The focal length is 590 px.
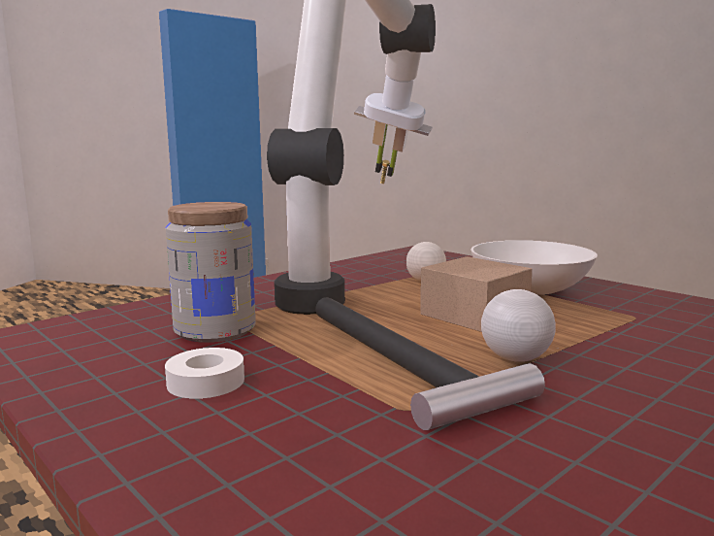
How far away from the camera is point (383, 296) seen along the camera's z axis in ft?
2.53

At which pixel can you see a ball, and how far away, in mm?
[518,325], 521 mm

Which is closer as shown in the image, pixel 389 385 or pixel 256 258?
pixel 389 385

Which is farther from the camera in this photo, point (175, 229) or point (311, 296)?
point (311, 296)

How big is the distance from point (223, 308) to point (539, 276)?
0.39 m

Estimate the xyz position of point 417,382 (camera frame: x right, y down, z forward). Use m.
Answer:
(0.052, 0.098, 0.511)

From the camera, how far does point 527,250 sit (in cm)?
87.3

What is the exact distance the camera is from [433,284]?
674 mm

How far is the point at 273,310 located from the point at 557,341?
0.33m

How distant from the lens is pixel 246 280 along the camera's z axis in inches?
24.25

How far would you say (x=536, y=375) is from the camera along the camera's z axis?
469 millimetres

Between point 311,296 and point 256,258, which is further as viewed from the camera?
point 256,258

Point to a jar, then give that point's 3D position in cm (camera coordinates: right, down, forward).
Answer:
[210, 271], at (-14.5, 0.3, 58.8)

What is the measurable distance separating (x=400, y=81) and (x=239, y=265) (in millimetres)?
465

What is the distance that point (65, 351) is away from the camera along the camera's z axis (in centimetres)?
59.0

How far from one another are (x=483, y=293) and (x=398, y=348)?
0.14 meters

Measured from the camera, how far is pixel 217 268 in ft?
1.93

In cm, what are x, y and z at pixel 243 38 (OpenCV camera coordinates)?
(-49.3, -99.3, 254.8)

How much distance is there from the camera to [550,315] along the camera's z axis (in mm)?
532
